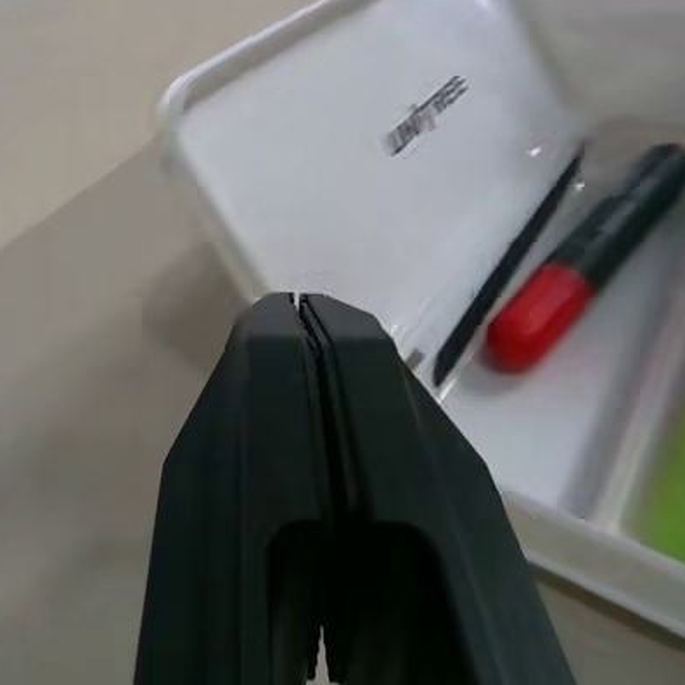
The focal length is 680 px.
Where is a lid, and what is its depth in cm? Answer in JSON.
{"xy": [365, 153], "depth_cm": 20.1}
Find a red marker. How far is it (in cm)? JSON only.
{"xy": [531, 322], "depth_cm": 19.9}
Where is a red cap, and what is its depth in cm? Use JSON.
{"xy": [554, 296], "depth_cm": 20.5}
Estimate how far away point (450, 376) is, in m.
0.204
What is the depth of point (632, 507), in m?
0.164
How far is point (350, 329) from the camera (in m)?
0.079
